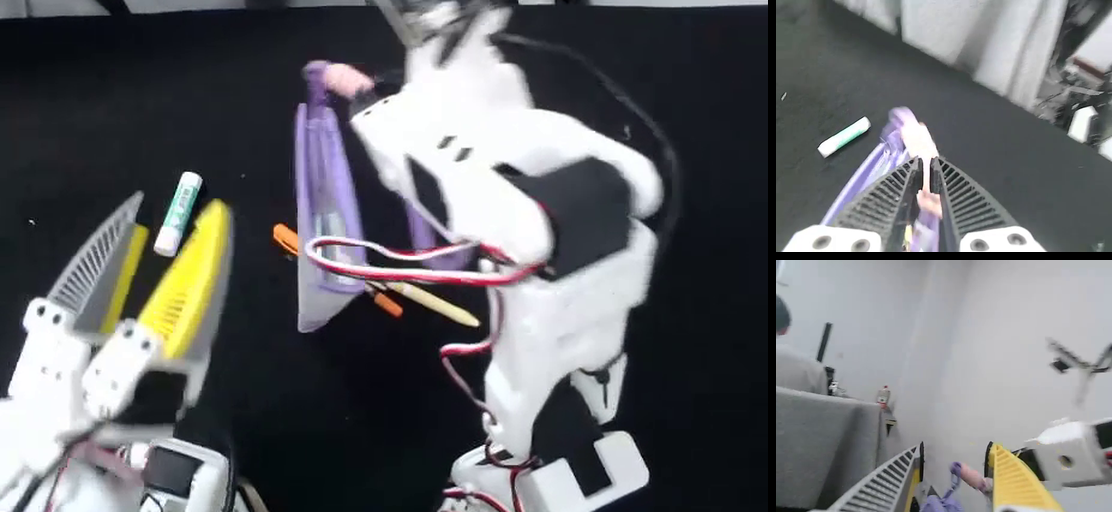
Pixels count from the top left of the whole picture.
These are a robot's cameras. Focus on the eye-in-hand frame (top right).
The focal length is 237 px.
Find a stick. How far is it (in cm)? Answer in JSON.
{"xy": [845, 137], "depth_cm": 40.7}
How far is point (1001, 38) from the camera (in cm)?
52.3
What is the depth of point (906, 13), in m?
0.533
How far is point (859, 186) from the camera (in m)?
0.379
